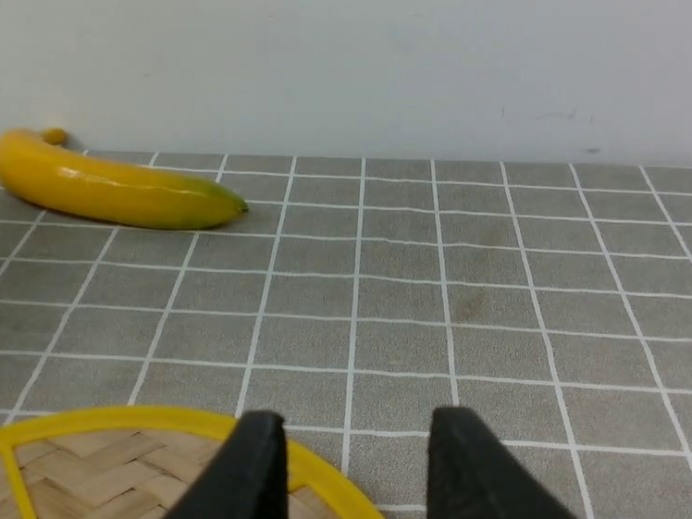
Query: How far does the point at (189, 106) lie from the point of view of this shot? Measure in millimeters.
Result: Roughly 549mm.
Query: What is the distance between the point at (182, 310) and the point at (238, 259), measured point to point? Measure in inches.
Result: My estimate is 2.0in.
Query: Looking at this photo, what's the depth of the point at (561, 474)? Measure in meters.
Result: The camera is 0.333m from the point at (561, 474).
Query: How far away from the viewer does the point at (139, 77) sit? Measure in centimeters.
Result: About 53.8cm.
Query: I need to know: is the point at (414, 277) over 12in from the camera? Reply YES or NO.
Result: YES
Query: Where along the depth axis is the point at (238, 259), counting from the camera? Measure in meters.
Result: 0.452m.
